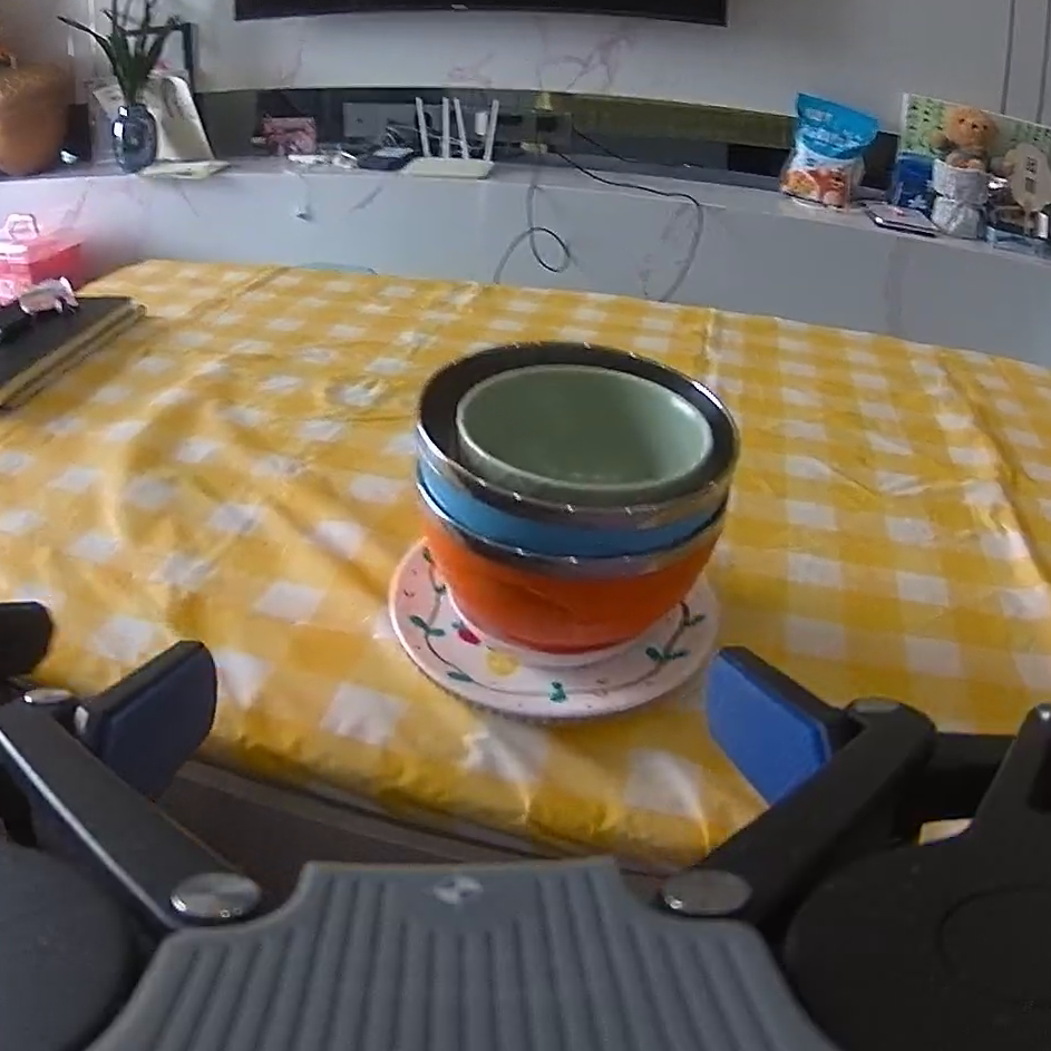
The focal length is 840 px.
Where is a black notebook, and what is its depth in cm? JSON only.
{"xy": [9, 371], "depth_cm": 57.0}
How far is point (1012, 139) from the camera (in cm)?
150.6
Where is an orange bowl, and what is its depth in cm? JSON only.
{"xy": [529, 607], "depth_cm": 30.0}
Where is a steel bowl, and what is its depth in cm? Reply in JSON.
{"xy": [436, 416], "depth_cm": 31.6}
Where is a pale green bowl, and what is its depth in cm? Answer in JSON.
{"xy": [547, 431], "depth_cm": 34.0}
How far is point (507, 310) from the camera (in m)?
0.739
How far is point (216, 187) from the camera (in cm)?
190.7
